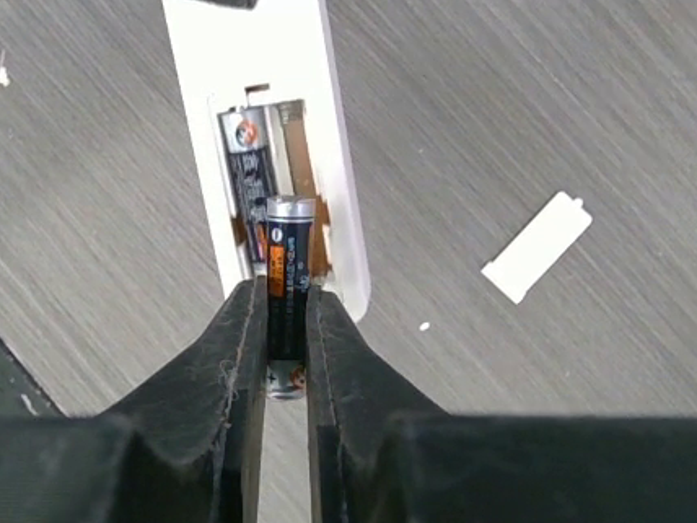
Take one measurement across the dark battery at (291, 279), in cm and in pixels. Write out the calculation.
Real size ≈ 3.3 cm
Endpoints: (291, 197), (291, 362)
Apparent size = 362 − 197 = 165 px
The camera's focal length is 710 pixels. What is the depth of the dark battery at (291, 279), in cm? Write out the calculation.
Distance = focal length × real size ÷ apparent size = 710 × 3.3 ÷ 165 = 14.2 cm
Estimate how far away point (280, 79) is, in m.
0.162
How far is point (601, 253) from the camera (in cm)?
38.3
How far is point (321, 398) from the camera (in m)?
0.089
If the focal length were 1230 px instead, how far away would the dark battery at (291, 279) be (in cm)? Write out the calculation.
Distance = focal length × real size ÷ apparent size = 1230 × 3.3 ÷ 165 = 24.6 cm
